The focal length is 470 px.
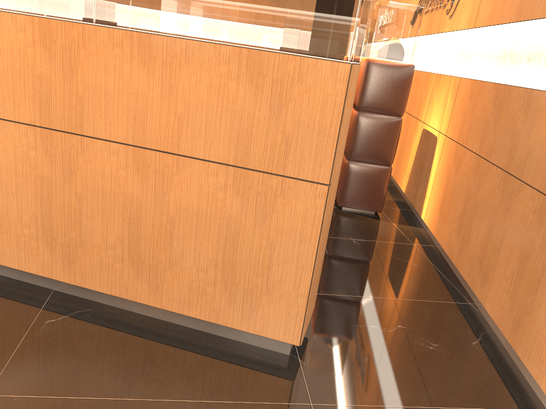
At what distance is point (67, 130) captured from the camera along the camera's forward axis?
2.31 metres

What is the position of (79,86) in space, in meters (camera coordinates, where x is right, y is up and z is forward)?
(-0.91, 0.56, 2.23)

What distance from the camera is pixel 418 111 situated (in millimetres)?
5329

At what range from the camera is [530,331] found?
243cm

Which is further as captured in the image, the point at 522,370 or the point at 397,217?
the point at 397,217

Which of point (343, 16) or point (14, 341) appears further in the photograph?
point (14, 341)

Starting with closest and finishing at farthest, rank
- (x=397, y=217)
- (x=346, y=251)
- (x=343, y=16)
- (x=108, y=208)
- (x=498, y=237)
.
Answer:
(x=343, y=16) < (x=108, y=208) < (x=498, y=237) < (x=346, y=251) < (x=397, y=217)

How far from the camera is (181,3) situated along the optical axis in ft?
6.58

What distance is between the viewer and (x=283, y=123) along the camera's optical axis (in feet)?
6.67

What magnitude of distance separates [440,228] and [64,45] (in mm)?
3161

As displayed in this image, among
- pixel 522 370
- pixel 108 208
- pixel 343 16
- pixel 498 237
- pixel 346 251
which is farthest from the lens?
pixel 346 251

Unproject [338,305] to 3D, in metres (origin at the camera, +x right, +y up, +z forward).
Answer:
(0.41, -0.64, 2.96)

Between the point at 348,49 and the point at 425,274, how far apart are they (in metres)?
2.23

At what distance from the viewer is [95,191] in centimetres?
236

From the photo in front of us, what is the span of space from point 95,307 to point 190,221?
80 centimetres

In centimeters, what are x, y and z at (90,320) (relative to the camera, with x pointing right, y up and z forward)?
(-95, -60, 246)

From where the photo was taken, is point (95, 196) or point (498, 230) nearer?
point (95, 196)

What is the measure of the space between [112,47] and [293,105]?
2.85 ft

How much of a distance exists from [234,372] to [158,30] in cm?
159

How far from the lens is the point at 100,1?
6.87ft

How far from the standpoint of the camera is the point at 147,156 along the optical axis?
224cm

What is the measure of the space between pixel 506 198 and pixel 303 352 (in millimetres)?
1582

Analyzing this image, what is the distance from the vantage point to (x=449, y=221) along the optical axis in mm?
3829
